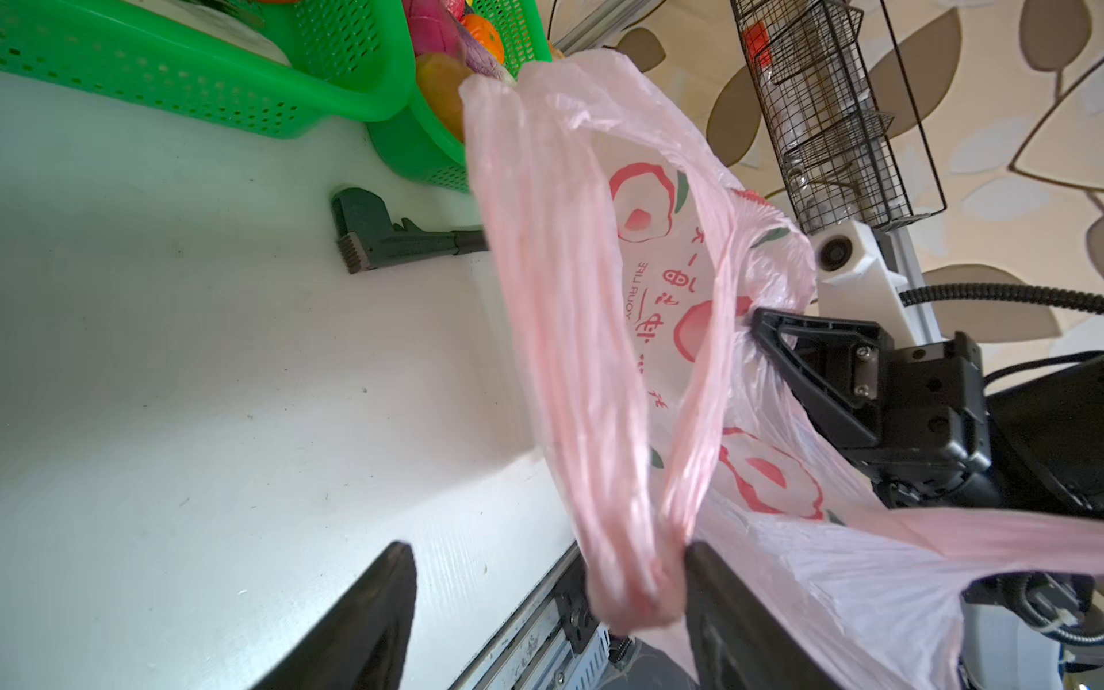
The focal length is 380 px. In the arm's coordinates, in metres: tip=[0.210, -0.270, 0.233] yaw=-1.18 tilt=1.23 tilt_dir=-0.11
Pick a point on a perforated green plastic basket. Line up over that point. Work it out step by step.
Perforated green plastic basket: at (416, 145)
Spot straight below the gripper: (548, 567)
Offset right in the picture ≈ 0.013 m, after correcting for the viewing angle (in raw pixels, the point is left of the landing spot)
Offset up in the picture ≈ 0.292 m
Picture right, in the arm's axes = (cos(yaw), sin(yaw)) = (cos(-1.18), sin(-1.18)) = (0.381, -0.925)
Picture up, in the arm's axes = (-sin(yaw), cos(yaw)) = (0.925, 0.381)
Move = offset right × picture right + offset up × picture up = 0.013 × (0.381, -0.925) + 0.292 × (0.925, 0.381) = (0.275, 0.099) m
Goal = tip + move = (0.210, -0.270) + (0.275, 0.099) = (0.485, -0.171) m
Distance to move = √(0.275² + 0.099²) = 0.292 m
Lined up before moving (within 0.02 m)? 0.292 ≥ 0.02, so no
